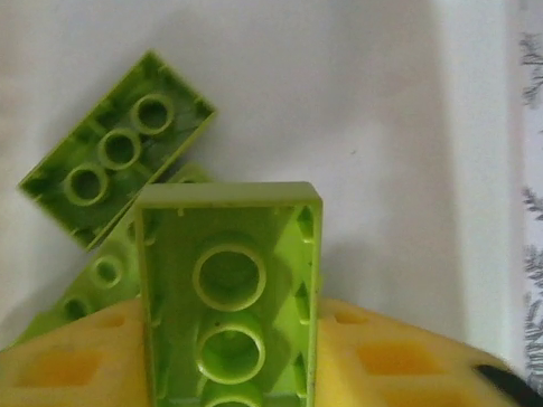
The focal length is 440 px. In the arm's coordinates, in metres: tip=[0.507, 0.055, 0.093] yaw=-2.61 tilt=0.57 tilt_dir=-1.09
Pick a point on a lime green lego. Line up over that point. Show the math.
Lime green lego: at (231, 278)
Spot straight below the gripper: (229, 321)
Offset right in the image ≈ -0.001 m
Offset up in the image ≈ 0.011 m
Image right, in the arm's axes = (cos(yaw), sin(yaw)) = (cos(-2.61), sin(-2.61)) = (-0.862, -0.507)
Image up, in the arm's axes = (-sin(yaw), cos(yaw)) = (0.507, -0.862)
Move = offset right × image right + offset up × image up = -0.001 × (-0.862, -0.507) + 0.011 × (0.507, -0.862) = (0.006, -0.009) m
New position = tip + move = (0.507, 0.055) + (0.006, -0.009) = (0.513, 0.046) m
Length of the move = √(0.006² + (-0.009)²) = 0.011 m
Lined up to begin with (within 0.02 m)? 0.011 < 0.02, so yes
